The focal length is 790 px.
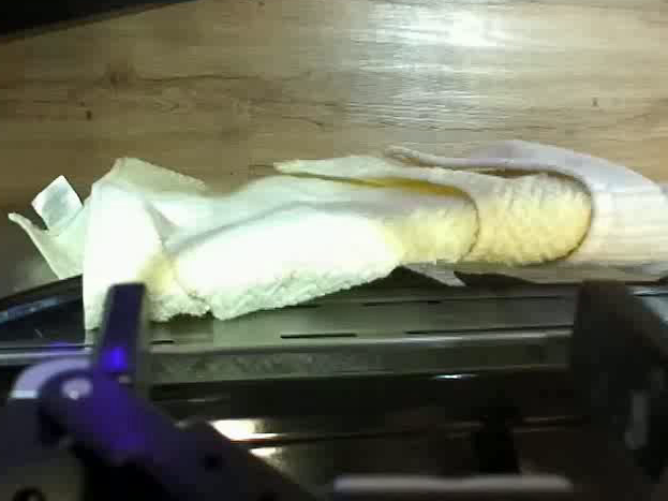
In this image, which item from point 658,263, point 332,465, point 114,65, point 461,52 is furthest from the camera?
point 461,52

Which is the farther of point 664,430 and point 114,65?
point 114,65

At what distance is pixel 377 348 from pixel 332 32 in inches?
40.74

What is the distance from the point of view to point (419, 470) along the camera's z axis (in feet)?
1.113

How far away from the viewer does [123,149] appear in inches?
46.76

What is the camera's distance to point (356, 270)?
0.390 metres

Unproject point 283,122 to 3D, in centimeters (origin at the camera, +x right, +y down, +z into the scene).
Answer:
(-8.4, -21.0, 128.8)

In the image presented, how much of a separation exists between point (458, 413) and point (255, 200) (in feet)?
0.469

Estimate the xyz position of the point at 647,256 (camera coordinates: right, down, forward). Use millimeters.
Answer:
(166, 3, 455)

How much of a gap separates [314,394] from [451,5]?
1190 mm

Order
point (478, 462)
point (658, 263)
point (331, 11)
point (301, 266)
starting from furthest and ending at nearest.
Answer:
point (331, 11) → point (658, 263) → point (301, 266) → point (478, 462)

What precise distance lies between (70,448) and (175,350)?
0.225m

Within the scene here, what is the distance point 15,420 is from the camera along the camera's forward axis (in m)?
0.109

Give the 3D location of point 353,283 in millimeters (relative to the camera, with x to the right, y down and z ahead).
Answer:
(9, 17, 402)

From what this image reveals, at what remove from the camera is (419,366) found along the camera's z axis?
0.335m

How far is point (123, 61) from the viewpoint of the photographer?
117.0 cm

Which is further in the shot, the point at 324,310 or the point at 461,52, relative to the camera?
the point at 461,52

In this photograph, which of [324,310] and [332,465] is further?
[324,310]

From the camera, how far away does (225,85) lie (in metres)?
1.241

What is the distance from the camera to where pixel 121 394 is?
4.38 inches

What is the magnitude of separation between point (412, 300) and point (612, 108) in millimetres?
1238

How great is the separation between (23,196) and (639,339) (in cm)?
112.1

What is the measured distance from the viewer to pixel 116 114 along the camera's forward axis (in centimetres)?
117.6
